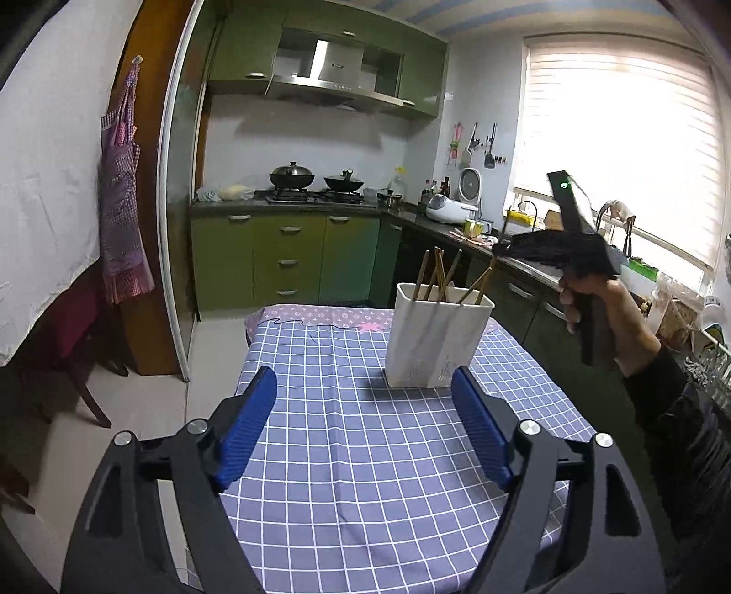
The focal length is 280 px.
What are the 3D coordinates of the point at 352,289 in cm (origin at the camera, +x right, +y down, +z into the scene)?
(-8.0, -7.9, 211.7)

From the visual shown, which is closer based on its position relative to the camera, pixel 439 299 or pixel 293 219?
pixel 439 299

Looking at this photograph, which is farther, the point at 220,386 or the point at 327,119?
the point at 327,119

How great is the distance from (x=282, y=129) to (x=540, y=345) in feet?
7.17

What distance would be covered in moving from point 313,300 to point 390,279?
1.906 ft

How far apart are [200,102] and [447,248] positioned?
1778 mm

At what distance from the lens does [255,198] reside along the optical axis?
5.758ft

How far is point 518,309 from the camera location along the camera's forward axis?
99.0cm

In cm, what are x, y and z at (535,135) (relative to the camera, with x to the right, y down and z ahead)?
(109.9, -104.2, 131.7)

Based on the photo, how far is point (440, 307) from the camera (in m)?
0.37

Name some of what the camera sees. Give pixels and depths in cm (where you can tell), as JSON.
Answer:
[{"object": "purple patterned cloth", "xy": [310, 315], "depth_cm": 61.5}, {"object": "white utensil holder", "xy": [438, 338], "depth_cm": 39.8}, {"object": "stove", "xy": [315, 194], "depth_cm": 197.9}, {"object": "hanging apron", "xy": [121, 192]}, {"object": "dark red chair", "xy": [68, 329]}]

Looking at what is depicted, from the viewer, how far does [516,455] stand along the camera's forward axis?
6.7cm

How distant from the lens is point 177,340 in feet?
3.65

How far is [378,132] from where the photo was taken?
7.080ft

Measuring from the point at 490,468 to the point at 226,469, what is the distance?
8.3 cm

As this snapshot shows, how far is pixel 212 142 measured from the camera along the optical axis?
1655 millimetres

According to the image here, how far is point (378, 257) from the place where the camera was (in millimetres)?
2010
